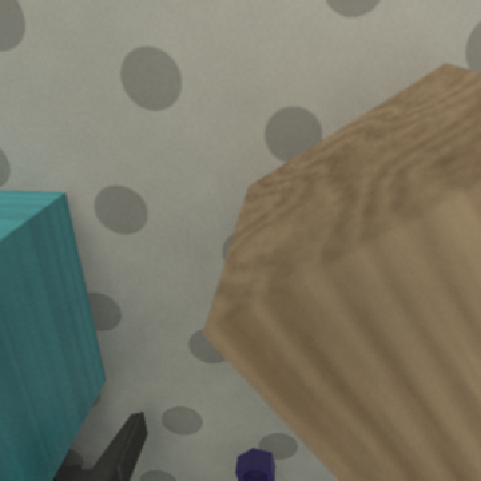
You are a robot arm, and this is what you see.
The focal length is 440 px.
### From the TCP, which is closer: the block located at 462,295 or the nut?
the nut

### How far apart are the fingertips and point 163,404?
3.9 centimetres

